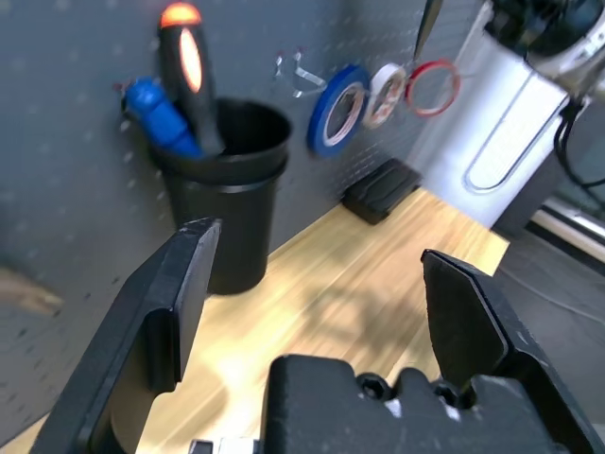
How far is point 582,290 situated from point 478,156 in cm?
104.9

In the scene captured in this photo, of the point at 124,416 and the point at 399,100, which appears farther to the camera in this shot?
the point at 399,100

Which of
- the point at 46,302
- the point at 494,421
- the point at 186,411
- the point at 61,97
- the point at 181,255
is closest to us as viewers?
the point at 494,421

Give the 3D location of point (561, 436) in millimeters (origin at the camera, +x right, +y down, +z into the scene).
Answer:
(49, 38, 68)

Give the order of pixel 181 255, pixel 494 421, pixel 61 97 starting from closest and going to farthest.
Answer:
1. pixel 494 421
2. pixel 181 255
3. pixel 61 97

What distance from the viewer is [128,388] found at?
70 mm

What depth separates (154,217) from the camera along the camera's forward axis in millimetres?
299

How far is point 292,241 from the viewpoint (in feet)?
1.996

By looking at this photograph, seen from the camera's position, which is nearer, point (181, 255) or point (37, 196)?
point (181, 255)

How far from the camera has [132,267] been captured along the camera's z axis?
0.312 metres

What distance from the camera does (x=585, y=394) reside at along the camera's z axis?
122.9 centimetres

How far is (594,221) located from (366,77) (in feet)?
6.367

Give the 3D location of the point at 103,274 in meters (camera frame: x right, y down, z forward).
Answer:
(-0.150, 0.035, 0.289)

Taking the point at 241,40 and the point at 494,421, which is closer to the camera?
the point at 494,421

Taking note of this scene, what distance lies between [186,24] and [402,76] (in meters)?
0.378

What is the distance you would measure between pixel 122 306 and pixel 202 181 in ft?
0.396

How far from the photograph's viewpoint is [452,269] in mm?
107

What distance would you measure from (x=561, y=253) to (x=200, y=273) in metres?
2.073

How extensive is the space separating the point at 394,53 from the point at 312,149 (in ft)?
0.608

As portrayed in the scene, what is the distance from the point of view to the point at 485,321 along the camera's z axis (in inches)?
3.54

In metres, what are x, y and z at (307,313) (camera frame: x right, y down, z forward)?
(0.013, 0.116, 0.519)

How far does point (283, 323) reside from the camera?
0.502 m

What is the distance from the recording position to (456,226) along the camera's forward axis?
28.85 inches
